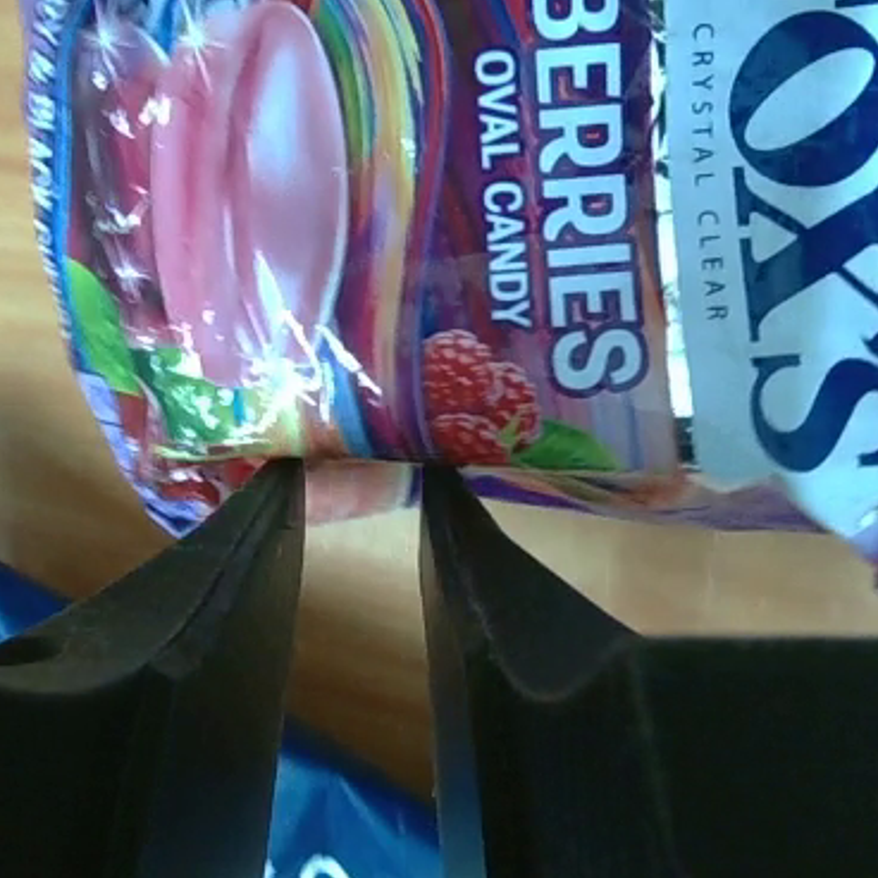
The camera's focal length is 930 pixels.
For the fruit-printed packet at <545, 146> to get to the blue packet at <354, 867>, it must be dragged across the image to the left.
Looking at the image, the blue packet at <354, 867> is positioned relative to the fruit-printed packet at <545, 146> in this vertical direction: down.
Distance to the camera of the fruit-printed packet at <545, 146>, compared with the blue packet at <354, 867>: closer.
